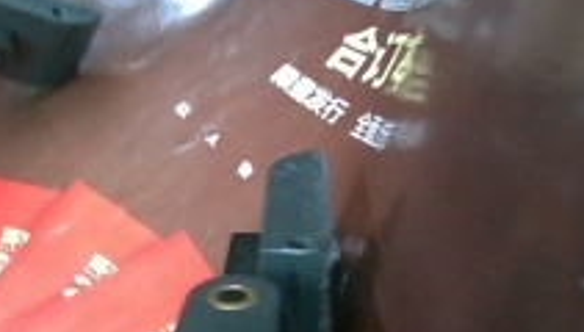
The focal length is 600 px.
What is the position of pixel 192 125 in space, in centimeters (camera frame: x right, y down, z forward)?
(-2.4, -1.0, 14.5)

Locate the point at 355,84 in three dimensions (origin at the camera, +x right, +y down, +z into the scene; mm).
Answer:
(13, -16, 119)

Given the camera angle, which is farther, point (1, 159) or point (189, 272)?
point (1, 159)

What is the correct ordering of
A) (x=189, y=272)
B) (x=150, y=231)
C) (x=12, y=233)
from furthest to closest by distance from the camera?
(x=12, y=233)
(x=150, y=231)
(x=189, y=272)

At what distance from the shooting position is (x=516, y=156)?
0.266 feet

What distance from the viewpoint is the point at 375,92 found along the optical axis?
0.11m

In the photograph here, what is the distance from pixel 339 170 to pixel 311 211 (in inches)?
0.96

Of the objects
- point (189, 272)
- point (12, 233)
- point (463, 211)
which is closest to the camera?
point (463, 211)

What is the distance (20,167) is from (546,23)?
0.13m

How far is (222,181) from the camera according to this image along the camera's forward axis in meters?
0.12

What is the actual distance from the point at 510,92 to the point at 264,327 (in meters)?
0.05

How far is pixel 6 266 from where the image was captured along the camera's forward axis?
0.467ft

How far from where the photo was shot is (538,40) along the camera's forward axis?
91mm

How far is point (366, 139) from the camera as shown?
0.340 ft

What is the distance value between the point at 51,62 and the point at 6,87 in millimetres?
30

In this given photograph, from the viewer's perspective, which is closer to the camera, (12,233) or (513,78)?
(513,78)

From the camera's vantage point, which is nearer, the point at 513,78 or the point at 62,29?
the point at 513,78

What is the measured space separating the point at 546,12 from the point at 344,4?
0.184 feet

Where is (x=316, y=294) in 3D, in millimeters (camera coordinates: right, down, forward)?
(3, 16, 75)

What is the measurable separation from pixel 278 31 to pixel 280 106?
0.03 metres

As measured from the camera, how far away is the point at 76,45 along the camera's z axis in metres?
0.15

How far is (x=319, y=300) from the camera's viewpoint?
76 millimetres

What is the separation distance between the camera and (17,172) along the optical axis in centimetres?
15.9
